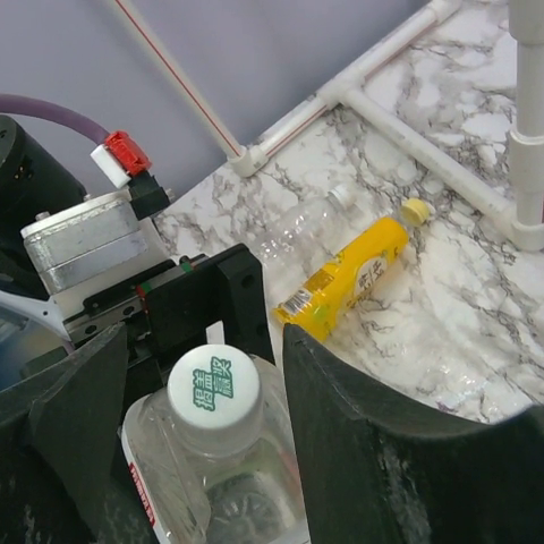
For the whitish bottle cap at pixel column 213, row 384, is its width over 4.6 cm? no
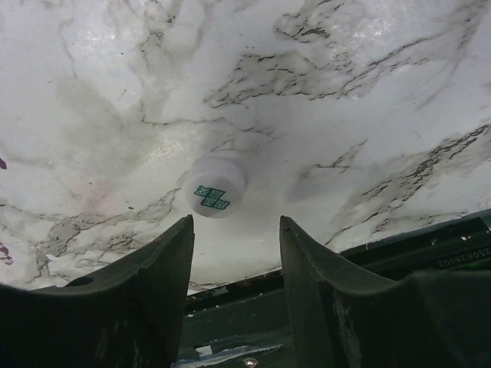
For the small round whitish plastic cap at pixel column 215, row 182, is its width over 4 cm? no
